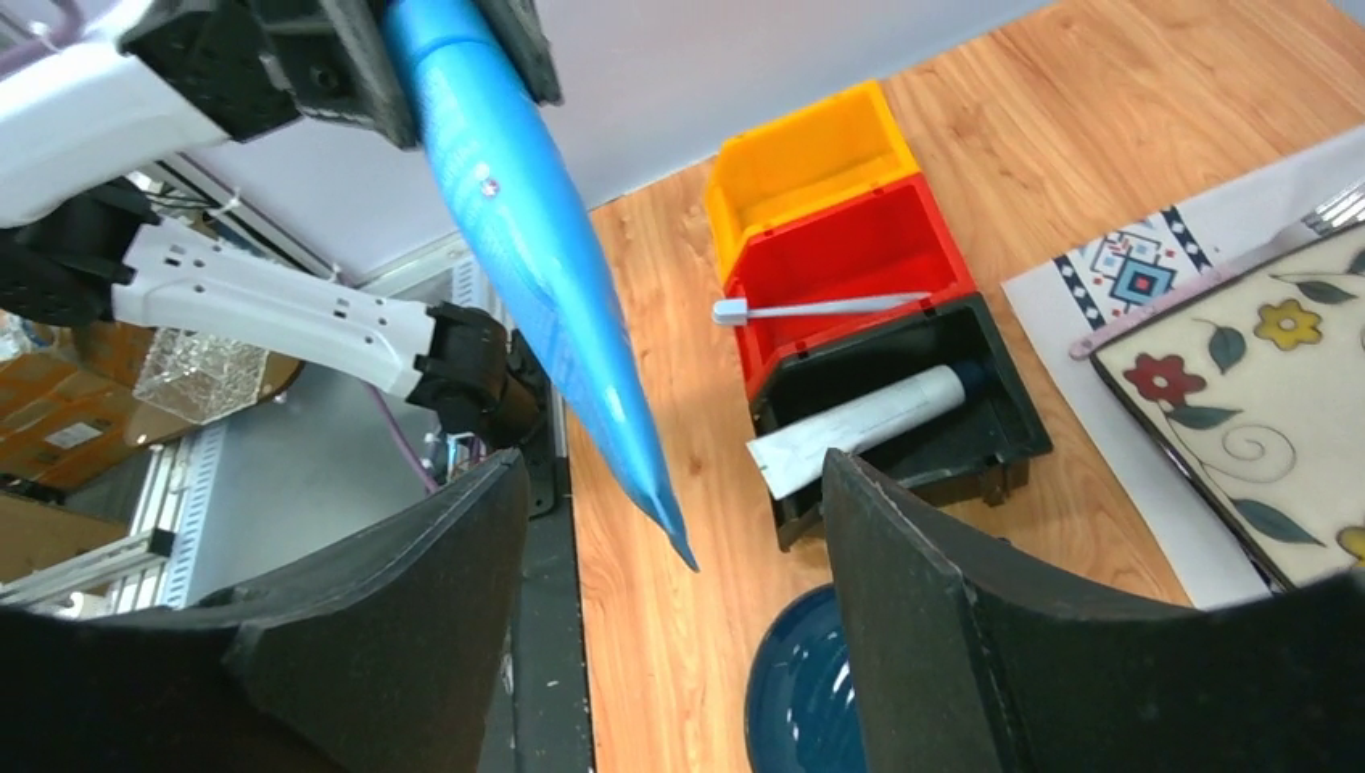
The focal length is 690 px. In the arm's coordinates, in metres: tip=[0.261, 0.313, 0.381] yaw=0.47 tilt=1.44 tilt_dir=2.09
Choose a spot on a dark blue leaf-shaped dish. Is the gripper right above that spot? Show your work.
Dark blue leaf-shaped dish: pixel (804, 731)
Where the gripper would land: (647, 466)
Offset right in the picture ≈ -0.040 m (measured in the arm's xy plane; from this camera angle, the point appears right of the landing spot)
Offset up in the picture ≈ -0.022 m
Picture right, in the arm's axes = (cos(yaw), sin(yaw)) = (cos(0.47), sin(0.47)) = (0.892, 0.453)
Picture up, in the arm's axes = (-sin(yaw), cos(yaw)) = (-0.453, 0.892)
Move = offset right * picture right + offset up * picture up = -0.040 * (0.892, 0.453) + (-0.022) * (-0.453, 0.892) = (-0.026, -0.038) m
New position = tip + move = (0.261, 0.313) + (-0.026, -0.038) = (0.235, 0.275) m
Distance to move = sqrt((-0.026)^2 + (-0.038)^2) = 0.046 m
Lined up (within 0.02 m)? 0.046 >= 0.02, so no
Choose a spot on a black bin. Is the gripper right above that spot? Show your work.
Black bin: pixel (821, 371)
Where the gripper would land: (647, 466)
Offset right in the picture ≈ 0.003 m
Offset up in the picture ≈ 0.209 m
Picture right, in the arm's axes = (cos(yaw), sin(yaw)) = (cos(0.47), sin(0.47)) = (0.892, 0.453)
Picture up, in the arm's axes = (-sin(yaw), cos(yaw)) = (-0.453, 0.892)
Move = offset right * picture right + offset up * picture up = 0.003 * (0.892, 0.453) + 0.209 * (-0.453, 0.892) = (-0.092, 0.188) m
New position = tip + move = (0.261, 0.313) + (-0.092, 0.188) = (0.169, 0.501) m
Distance to move = sqrt((-0.092)^2 + 0.188^2) = 0.209 m
Lined up (within 0.02 m)? 0.209 >= 0.02, so no
